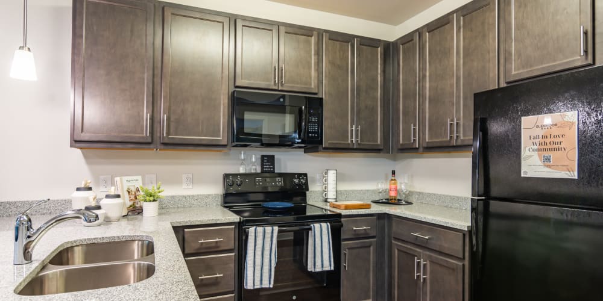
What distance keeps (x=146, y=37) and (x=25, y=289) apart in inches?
62.9

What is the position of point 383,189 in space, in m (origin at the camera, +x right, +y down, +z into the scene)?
(0.72, 0.34, 3.05)

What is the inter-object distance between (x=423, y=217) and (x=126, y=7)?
7.51 feet

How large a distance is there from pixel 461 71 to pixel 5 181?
9.75 ft

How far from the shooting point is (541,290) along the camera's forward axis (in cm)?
143

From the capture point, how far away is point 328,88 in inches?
106

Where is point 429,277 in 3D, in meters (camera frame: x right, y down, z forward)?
(0.80, 0.80, 2.19)

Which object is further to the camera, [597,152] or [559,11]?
[559,11]

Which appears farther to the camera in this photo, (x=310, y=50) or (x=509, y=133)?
(x=310, y=50)

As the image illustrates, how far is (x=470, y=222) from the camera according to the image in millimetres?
1978

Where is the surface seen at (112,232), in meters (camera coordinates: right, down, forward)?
(-0.94, 0.41, 1.73)

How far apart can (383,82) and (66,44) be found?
90.8 inches

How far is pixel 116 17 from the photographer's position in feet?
7.05

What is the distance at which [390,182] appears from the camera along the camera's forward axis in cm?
298

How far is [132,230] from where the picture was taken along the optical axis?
176 centimetres

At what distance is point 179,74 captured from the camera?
7.51ft

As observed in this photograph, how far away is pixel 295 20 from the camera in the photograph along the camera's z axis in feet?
9.63

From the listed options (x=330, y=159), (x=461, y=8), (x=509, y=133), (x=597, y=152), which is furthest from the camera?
(x=330, y=159)

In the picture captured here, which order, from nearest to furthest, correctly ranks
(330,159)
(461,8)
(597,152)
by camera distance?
(597,152), (461,8), (330,159)

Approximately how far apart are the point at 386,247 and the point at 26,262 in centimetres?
208

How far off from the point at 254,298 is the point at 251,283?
113mm

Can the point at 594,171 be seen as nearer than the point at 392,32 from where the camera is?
Yes

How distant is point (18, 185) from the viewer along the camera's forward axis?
220cm
